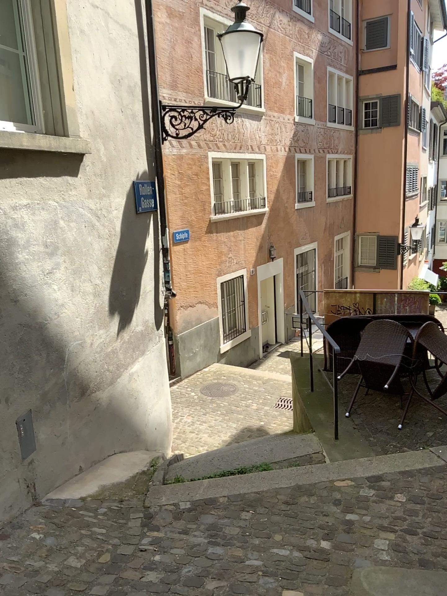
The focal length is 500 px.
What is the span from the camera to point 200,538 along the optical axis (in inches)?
117

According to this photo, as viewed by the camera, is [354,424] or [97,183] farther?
[354,424]

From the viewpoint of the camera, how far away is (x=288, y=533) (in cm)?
299

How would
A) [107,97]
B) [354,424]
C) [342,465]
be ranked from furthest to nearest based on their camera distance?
[354,424]
[107,97]
[342,465]

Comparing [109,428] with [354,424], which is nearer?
[109,428]

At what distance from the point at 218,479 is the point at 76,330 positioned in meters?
1.59

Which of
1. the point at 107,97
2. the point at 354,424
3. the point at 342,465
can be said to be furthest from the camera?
the point at 354,424

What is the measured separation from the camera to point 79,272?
385 centimetres

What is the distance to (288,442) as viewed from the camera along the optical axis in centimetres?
438

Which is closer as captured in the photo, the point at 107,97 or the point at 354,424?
the point at 107,97

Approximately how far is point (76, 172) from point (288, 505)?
9.18 ft

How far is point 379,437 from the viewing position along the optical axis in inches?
173

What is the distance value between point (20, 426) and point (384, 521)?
93.6 inches

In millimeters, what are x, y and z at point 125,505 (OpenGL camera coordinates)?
(-671, -1424, -3406)

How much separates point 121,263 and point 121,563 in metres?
2.59

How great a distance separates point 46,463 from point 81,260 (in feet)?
4.95

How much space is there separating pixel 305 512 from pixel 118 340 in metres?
2.25

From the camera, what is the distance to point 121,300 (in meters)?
4.60

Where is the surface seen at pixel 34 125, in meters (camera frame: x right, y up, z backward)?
(-1.33, 1.21, -3.48)

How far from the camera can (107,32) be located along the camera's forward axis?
4.19 m

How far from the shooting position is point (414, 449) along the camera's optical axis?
4.07 metres

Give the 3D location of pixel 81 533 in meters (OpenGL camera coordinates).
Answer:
(-0.86, -1.43, -3.02)

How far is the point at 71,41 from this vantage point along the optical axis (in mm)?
3676
